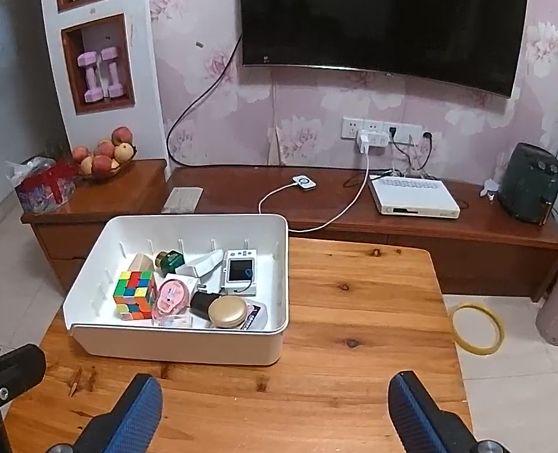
[request] Which of the spot at pixel (10,315) or the spot at pixel (49,211) is the shorter distance from the camera?
[reply] For the spot at pixel (10,315) versus the spot at pixel (49,211), closer to the camera is the spot at pixel (49,211).
[request] Between the spot at pixel (10,315) and the spot at pixel (436,195), how far is it?
[reply] Going straight from the spot at pixel (436,195) to the spot at pixel (10,315) covers 1.94 meters.
[request] Determine whether the spot at pixel (455,214) is positioned at a distance of less than 0.6 meters from the camera. (yes/no)
[reply] no
[request] Which sits closer to the camera, the spot at pixel (380,328) or the spot at pixel (436,195), in this frame?
[reply] Of the spot at pixel (380,328) and the spot at pixel (436,195), nearest the camera position is the spot at pixel (380,328).
[request] How far apart, point to point, are the spot at pixel (295,224) and the spot at pixel (455,214)?
[reply] Measured point to point, the spot at pixel (295,224) and the spot at pixel (455,214) are 0.61 meters apart.
[request] Give me the depth of the spot at pixel (501,53).
[reply] The photo places the spot at pixel (501,53) at a depth of 1.11 meters.
